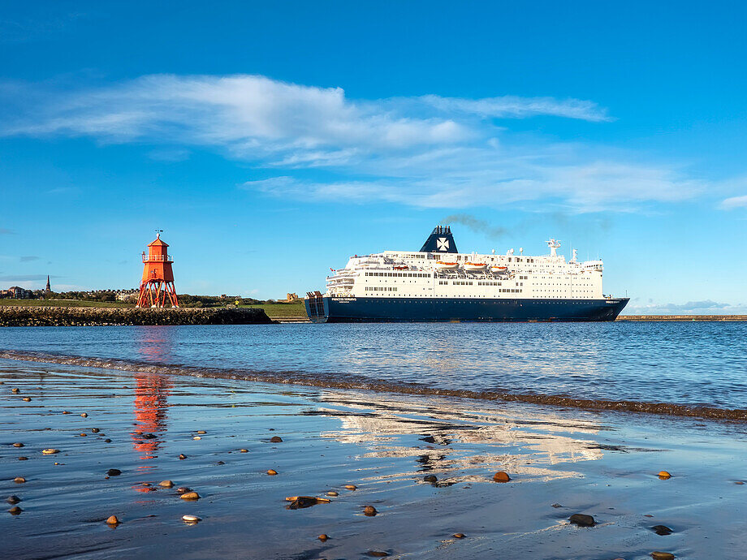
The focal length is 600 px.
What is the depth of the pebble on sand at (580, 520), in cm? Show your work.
Opposite edges: (568, 519), (595, 523)
Physical span ≈ 18.8 cm
Apparent span = √((595 − 568)² + (523 − 519)²) = 27 px
Depth = focal length × physical span / apparent span = 600 × 18.8 / 27 = 417.8 cm
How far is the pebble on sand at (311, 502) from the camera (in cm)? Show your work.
Opposite edges: (286, 507), (330, 500)
Physical span ≈ 33.2 cm
Apparent span = √((330 − 286)² + (507 − 500)²) = 45 px
Depth = focal length × physical span / apparent span = 600 × 33.2 / 45 = 442.7 cm
